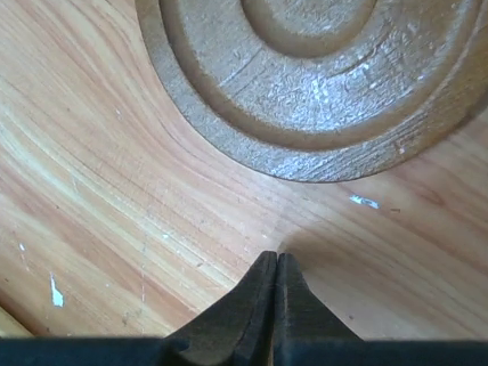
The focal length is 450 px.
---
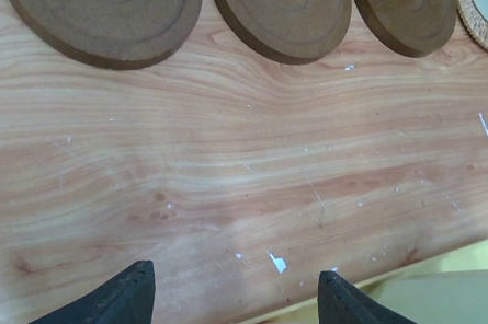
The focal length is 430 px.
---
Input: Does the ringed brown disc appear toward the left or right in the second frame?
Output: Left
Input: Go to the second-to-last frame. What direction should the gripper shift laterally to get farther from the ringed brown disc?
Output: Left
